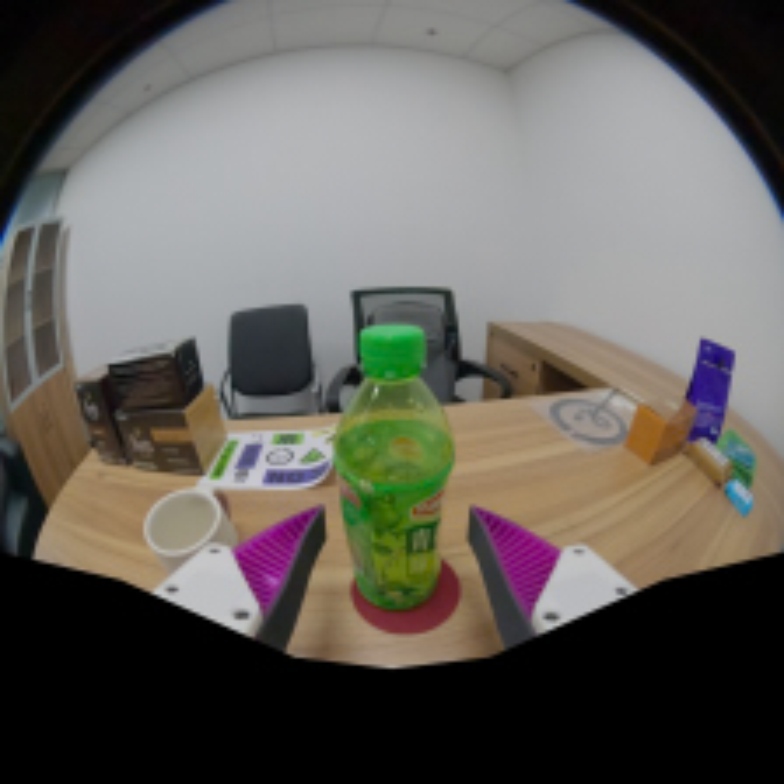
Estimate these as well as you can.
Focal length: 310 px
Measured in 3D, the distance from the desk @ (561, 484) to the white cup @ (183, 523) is 40 cm.
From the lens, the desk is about 32 cm away.
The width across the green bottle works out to 5 cm.
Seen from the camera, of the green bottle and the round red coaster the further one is the round red coaster.
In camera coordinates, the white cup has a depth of 20 cm.
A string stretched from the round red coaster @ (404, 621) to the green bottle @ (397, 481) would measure 14 cm.
